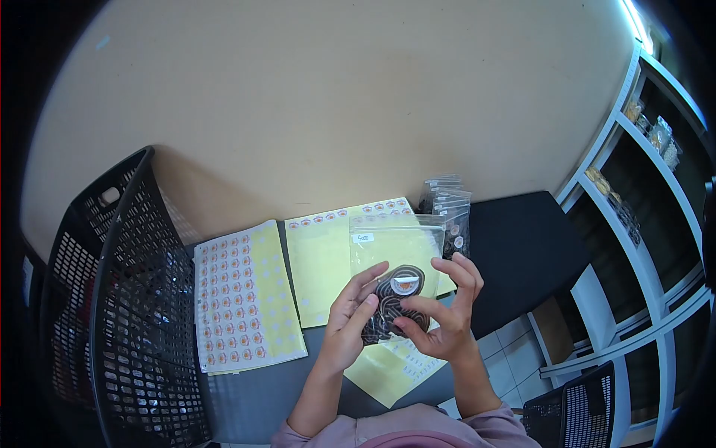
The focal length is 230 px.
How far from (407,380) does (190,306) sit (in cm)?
49.3

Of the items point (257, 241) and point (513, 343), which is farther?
point (513, 343)

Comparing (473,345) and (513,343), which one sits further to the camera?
(513,343)

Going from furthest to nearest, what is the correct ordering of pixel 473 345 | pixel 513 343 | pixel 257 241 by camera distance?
1. pixel 513 343
2. pixel 257 241
3. pixel 473 345

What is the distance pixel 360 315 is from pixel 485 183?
2.179ft

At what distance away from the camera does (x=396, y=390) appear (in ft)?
1.146

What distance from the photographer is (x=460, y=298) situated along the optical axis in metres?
0.209

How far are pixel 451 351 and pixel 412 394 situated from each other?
0.687ft

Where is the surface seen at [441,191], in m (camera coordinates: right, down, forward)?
(0.184, -0.114, 0.568)

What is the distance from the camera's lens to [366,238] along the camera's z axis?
0.221 meters

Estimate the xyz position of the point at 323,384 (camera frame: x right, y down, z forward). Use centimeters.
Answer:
(-5.3, 16.8, 21.7)

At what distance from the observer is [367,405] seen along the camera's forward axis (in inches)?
12.71

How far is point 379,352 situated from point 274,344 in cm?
20.0

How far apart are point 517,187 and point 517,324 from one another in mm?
1028

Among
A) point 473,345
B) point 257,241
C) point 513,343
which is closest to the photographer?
point 473,345

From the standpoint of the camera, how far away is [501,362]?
115.1 centimetres

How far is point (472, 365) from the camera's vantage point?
241 mm

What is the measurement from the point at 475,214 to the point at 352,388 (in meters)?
0.676

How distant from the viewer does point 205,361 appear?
327 millimetres

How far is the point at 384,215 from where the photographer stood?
58.2 cm

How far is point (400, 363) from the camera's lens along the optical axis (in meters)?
0.383

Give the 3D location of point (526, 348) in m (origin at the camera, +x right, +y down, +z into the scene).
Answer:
(1.079, 0.779, 1.178)
